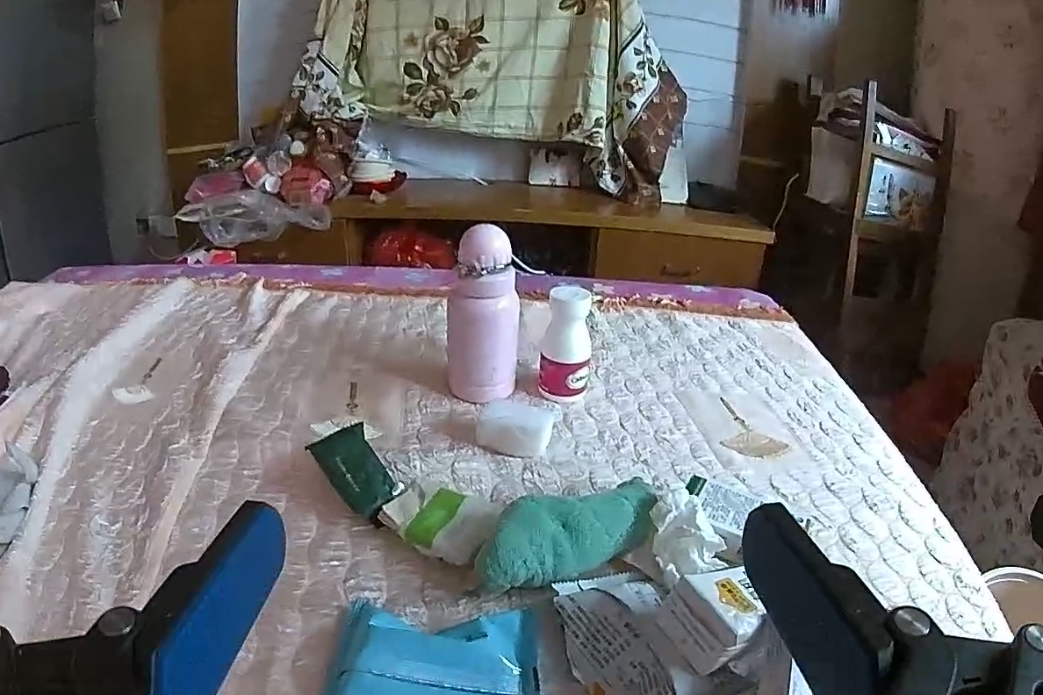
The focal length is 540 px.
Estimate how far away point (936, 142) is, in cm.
115.9
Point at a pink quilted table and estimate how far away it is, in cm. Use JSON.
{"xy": [177, 364], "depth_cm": 56.1}
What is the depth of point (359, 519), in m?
0.379
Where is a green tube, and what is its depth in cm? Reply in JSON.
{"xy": [348, 469], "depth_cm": 38.2}
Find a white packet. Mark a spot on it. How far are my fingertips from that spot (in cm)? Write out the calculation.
Where the fingertips would meet: pixel (508, 493), depth ≈ 13.1 cm
White packet: pixel (515, 427), depth ≈ 44.7 cm
Ahead = object depth − fingertip depth = 44.7 − 13.1 = 31.6 cm
Right of the fingertips ≈ 0.5 cm
Down from the fingertips ≈ 2.8 cm
Distance = √(ahead² + right² + down²) = √(31.6² + 0.5² + 2.8²) = 31.7 cm
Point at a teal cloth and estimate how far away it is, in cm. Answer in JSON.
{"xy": [564, 532], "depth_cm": 32.6}
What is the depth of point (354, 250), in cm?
151.3
